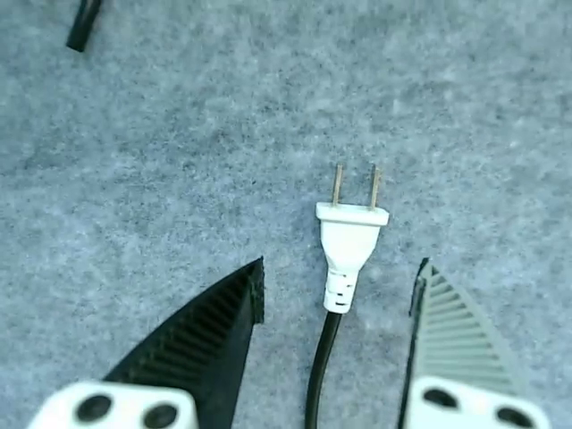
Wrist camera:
Work out how far the white two-prong plug @ x=350, y=236 is from the camera's viewpoint.
approximately 134 millimetres

What's the range from the camera to the surface at x=309, y=17?
approximately 126 millimetres

Given the surface at x=296, y=278 and the surface at x=225, y=29, return the one closer to the camera.
the surface at x=225, y=29

Which of these two is further from the camera: the surface at x=402, y=181, the surface at x=15, y=284?
the surface at x=15, y=284

Depth check: is the surface at x=133, y=316 in front of the surface at x=48, y=46 from the camera's point of view?
no

Can you estimate how far the surface at x=15, y=284 is from the white two-prong plug @ x=350, y=236?
approximately 133 millimetres

